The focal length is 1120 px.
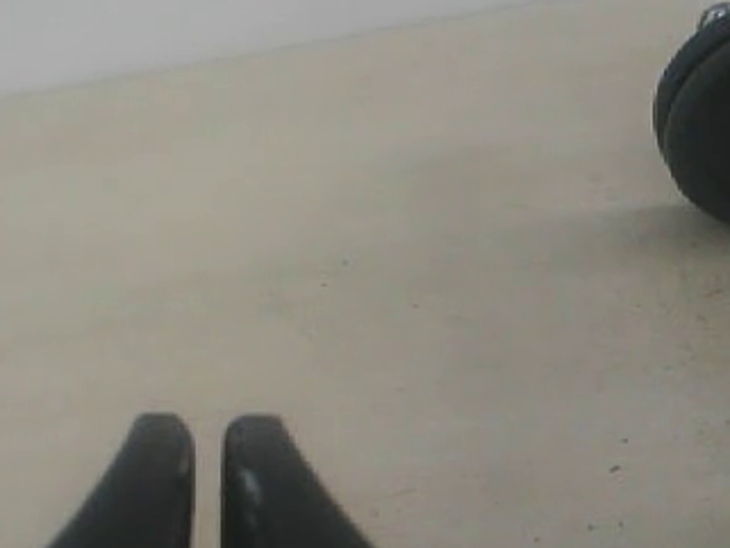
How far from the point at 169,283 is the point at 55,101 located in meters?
0.222

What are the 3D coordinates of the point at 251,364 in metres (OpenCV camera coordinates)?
(-0.043, 0.034, 0.420)

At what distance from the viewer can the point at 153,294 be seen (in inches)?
18.40

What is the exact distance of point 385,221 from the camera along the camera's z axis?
0.495 meters

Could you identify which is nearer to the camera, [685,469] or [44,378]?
[685,469]

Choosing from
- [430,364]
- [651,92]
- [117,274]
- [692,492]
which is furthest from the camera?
[651,92]

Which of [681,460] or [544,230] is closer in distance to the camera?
[681,460]

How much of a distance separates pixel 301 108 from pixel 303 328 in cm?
19.5

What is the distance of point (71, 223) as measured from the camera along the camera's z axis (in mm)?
523

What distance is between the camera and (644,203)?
0.483 metres

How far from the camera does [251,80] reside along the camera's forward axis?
0.635m

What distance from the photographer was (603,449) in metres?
0.368

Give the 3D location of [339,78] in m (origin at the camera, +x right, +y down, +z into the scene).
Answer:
(-0.014, -0.109, 0.624)

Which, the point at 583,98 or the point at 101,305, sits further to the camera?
the point at 583,98

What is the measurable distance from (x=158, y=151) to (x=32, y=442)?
8.57 inches

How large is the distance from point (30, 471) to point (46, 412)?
1.22 inches

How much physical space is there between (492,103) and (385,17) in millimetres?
121

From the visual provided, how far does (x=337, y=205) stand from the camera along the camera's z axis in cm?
51.0

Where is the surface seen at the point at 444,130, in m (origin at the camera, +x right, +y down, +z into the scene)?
(0.039, -0.071, 0.558)

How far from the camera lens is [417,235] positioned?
48.4 centimetres

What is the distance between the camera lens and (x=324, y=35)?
0.663 meters

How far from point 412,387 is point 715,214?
0.457 ft

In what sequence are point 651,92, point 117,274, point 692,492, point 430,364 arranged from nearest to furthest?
point 692,492
point 430,364
point 117,274
point 651,92
